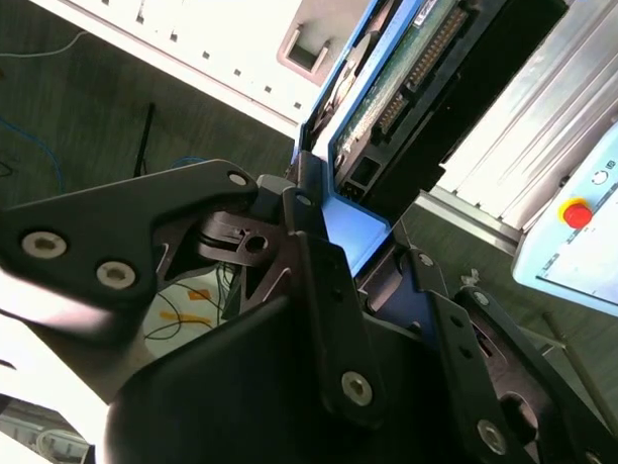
Query: Tell me the distance from the camera to the spot at (362, 2).
(1) 412 mm
(2) 718 mm
(3) 1252 mm
Result: 1
Query: Give me the range from the camera to the spot at (583, 291).
(1) 570 mm
(2) 883 mm
(3) 1367 mm
Result: 1
Query: For the log: distance between the spot at (195, 359) and the spot at (362, 2)?
(1) 126 mm
(2) 67 mm
(3) 441 mm
(4) 236 mm
Result: 3
Query: Estimate the extra distance from the camera to the spot at (447, 286) compared with the spot at (298, 2).
(1) 1238 mm
(2) 3579 mm
(3) 2105 mm
Result: 1
Query: Roughly how far is the spot at (447, 286) from the spot at (583, 291) in the actual scene?
(1) 2306 mm
(2) 1115 mm
Result: 2
Query: Which is more close to camera, the spot at (537, 198) or the spot at (195, 359)?
(1) the spot at (537, 198)
(2) the spot at (195, 359)
Result: 2
Query: Report the depth value at the spot at (497, 286).
(1) 2957 mm
(2) 5317 mm
(3) 915 mm
(4) 1645 mm
Result: 4
